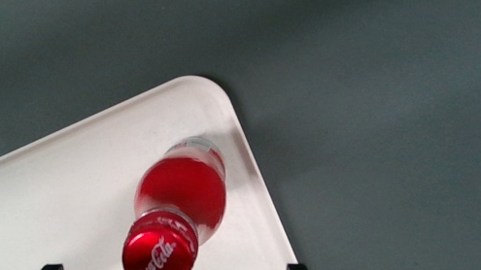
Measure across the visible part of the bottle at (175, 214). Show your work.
True span: about 4.9 cm
Endpoints: (136, 190), (210, 236)
Span in the image = sqrt((210 - 136)^2 + (236 - 190)^2) = 87 px
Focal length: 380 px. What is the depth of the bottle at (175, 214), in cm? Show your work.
Depth = focal length * true span / span in the image = 380 * 4.9 / 87 = 21.4 cm
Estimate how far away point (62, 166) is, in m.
0.318
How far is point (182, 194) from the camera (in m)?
0.197
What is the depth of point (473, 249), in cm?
31.3
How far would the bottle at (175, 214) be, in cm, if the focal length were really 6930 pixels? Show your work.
Depth = focal length * true span / span in the image = 6930 * 4.9 / 87 = 390.3 cm
